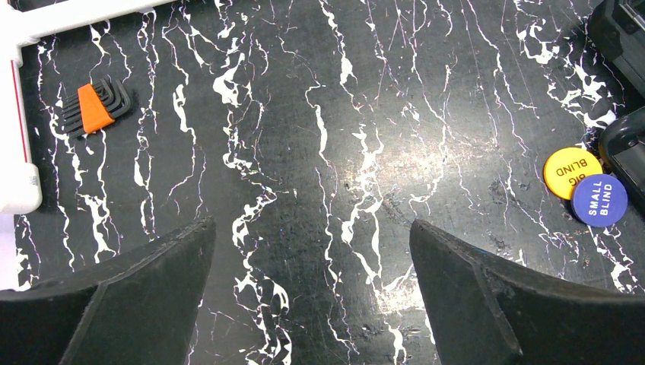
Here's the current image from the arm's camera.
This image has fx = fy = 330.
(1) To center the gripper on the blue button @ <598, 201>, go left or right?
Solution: Right, that's it.
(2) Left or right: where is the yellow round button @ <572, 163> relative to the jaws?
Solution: Right, I think.
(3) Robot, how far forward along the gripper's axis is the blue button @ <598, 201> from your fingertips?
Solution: 9.3 cm in the pointing direction.
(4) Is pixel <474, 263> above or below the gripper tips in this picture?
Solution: In the picture, pixel <474, 263> is below the gripper tips.
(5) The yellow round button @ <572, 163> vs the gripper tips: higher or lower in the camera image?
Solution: In the camera image, the yellow round button @ <572, 163> appears higher than the gripper tips.
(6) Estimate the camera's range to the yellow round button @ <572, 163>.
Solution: That's 29.8 cm.
